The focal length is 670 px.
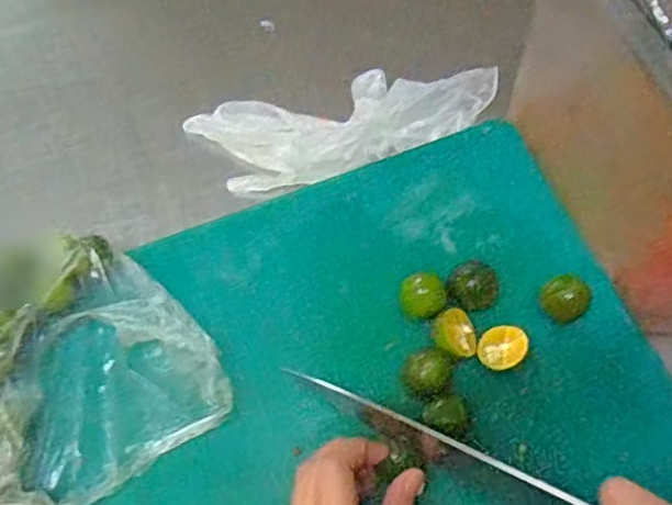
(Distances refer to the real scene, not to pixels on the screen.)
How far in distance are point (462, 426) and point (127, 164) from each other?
11.26 inches

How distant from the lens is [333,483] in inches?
12.16

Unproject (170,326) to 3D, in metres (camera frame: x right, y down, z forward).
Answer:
(-0.091, 0.041, 0.370)

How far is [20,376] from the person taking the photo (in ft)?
1.203

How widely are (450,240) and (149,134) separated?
230 mm

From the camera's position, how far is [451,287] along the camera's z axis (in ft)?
1.264

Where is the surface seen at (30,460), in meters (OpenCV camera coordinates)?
(-0.164, 0.111, 0.361)

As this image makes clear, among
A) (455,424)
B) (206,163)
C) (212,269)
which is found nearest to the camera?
(455,424)

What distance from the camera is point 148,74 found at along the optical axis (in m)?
0.507

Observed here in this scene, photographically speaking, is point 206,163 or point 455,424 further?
point 206,163

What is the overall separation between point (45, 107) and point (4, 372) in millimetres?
218

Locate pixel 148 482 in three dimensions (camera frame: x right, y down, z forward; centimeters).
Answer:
(-10.3, 12.6, 37.0)

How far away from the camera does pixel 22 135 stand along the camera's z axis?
1.570ft

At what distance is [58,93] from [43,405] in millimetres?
241

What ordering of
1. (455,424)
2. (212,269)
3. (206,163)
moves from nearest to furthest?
(455,424) < (212,269) < (206,163)

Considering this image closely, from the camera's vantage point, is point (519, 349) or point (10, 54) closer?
point (519, 349)

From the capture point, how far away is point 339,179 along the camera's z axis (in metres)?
0.437

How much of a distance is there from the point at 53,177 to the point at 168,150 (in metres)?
0.079

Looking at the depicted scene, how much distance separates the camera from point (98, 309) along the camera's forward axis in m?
0.378

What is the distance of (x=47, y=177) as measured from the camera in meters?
0.462

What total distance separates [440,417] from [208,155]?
0.242 m

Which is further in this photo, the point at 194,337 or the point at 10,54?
the point at 10,54

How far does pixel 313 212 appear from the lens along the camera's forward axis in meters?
0.430
